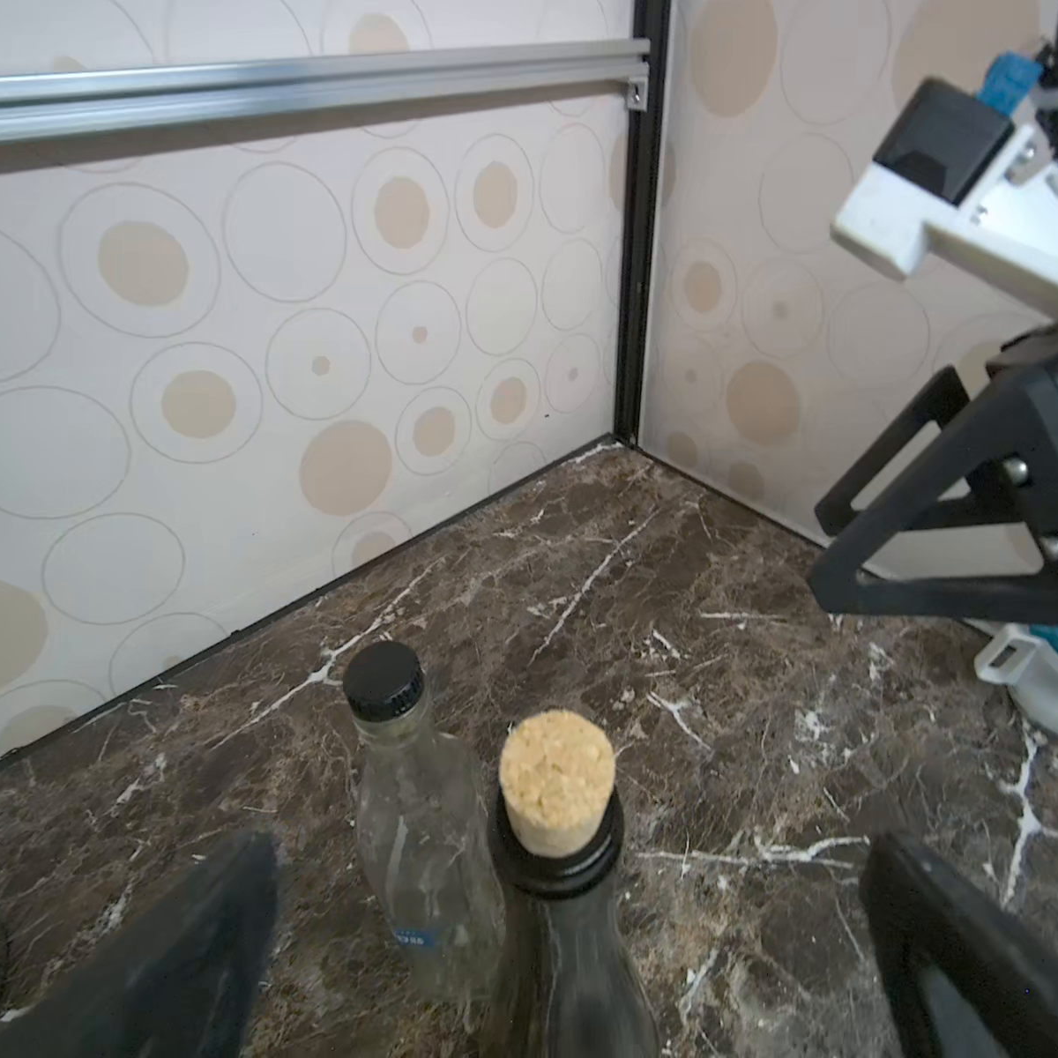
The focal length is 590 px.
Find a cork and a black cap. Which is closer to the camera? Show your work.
Cork: pixel (555, 758), depth ≈ 11.3 cm
Black cap: pixel (384, 670), depth ≈ 22.6 cm
Compare the depths: 11.3 < 22.6
Closer: cork
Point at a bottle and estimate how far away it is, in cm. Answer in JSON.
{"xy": [420, 787], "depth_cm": 25.0}
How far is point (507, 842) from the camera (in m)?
0.117
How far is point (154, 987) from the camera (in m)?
0.068
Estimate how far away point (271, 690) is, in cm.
54.6
